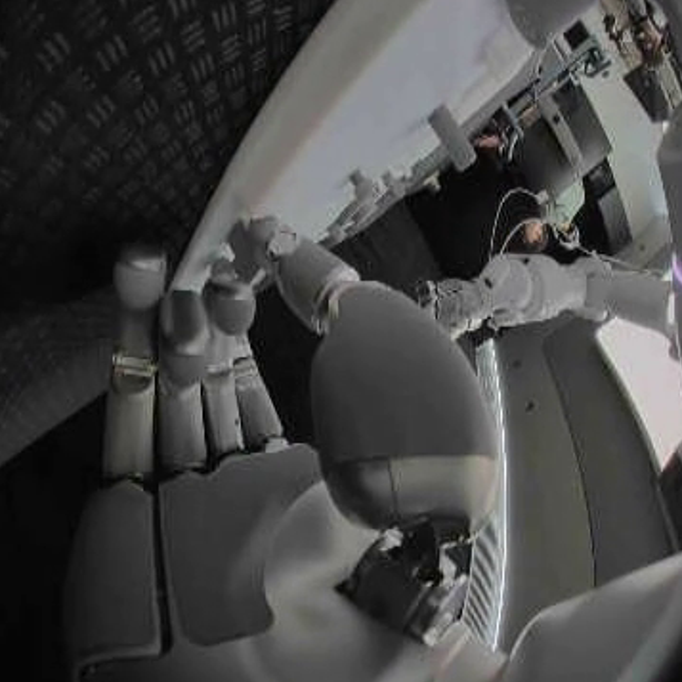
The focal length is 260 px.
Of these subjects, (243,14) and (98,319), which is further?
(98,319)

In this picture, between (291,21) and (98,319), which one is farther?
(98,319)

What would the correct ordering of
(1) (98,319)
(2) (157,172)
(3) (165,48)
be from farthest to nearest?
(1) (98,319) → (2) (157,172) → (3) (165,48)

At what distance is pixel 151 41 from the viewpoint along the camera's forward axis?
1.03 inches

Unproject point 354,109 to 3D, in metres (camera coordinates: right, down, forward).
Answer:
(0.007, -0.062, 0.073)

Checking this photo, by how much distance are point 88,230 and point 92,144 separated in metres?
0.028

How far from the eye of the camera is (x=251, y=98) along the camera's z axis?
0.061 metres

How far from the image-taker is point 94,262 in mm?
60

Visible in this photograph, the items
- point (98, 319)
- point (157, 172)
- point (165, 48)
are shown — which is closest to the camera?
point (165, 48)

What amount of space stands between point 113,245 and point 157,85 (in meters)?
0.052

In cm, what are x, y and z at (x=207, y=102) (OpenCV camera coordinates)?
(-3.5, -5.2, 5.0)

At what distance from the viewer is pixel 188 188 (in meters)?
0.073

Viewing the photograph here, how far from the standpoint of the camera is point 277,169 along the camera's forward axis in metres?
0.079

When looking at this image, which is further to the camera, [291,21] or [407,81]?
[407,81]

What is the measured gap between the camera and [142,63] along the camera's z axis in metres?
0.028

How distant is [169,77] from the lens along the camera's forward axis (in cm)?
3.6

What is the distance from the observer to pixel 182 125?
50 millimetres

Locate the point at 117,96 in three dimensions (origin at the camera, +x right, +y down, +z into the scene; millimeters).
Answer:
(-45, -41, 29)

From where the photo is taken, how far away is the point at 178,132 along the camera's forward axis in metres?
0.051

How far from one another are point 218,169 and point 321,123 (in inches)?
1.63

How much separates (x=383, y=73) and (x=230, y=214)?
0.073 metres

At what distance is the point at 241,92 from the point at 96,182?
0.154 ft

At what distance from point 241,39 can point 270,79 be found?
0.020 meters
